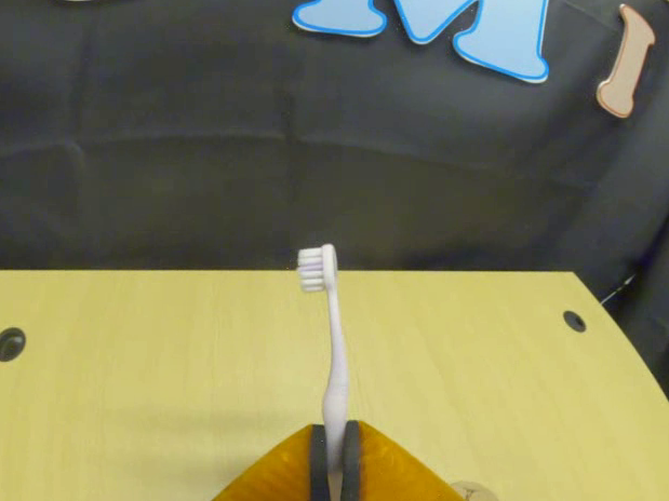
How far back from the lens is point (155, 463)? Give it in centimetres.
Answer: Around 23.7 cm.
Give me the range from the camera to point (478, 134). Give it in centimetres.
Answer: Around 52.4 cm.
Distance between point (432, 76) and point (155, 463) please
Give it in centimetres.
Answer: Around 66.1 cm.
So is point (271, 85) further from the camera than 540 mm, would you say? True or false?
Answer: False.
